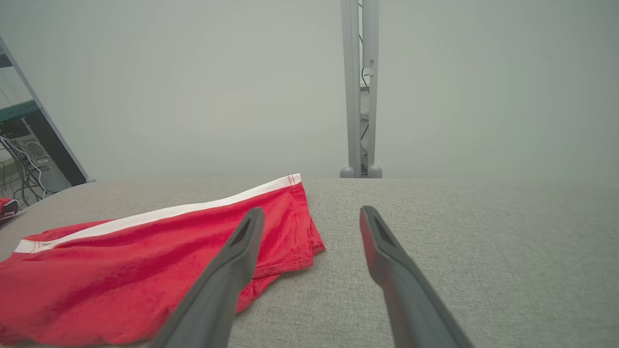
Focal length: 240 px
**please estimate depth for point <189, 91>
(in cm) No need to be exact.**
Around 64 cm

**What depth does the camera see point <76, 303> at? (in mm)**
Around 187 mm

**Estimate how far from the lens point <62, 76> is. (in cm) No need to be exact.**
Around 67 cm

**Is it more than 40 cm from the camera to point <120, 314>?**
No

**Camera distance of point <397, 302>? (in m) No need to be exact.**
Around 0.07 m

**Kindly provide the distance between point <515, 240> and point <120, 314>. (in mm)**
Around 360 mm

